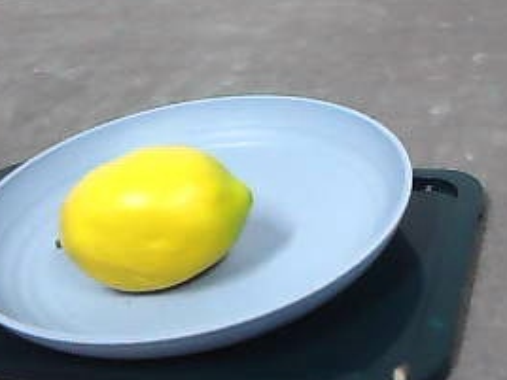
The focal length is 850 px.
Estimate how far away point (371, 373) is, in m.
0.314
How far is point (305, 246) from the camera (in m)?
0.380
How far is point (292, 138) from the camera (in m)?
0.443
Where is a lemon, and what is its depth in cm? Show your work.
Location: (150, 218)
Edges: (93, 277), (213, 157)
Apparent span = √((213 − 93)² + (277 − 157)²) = 170 px
Real span ≈ 6.9 cm
Depth = focal length × real span / apparent span = 850 × 6.9 / 170 = 34.5 cm
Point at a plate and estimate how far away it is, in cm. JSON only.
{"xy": [326, 172], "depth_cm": 42.0}
